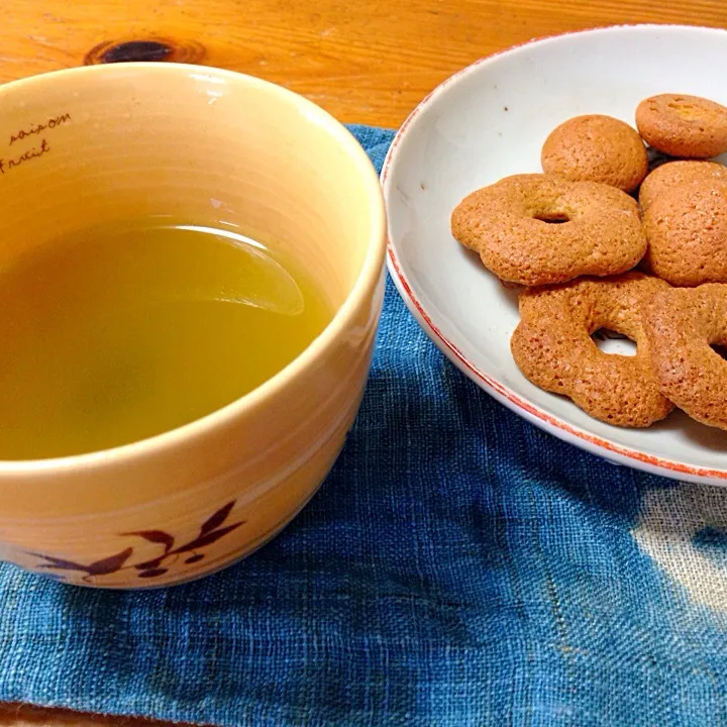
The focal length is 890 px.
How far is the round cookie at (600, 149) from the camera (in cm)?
21.8
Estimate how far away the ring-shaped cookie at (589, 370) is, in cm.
18.3
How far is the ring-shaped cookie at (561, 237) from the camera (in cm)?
19.2
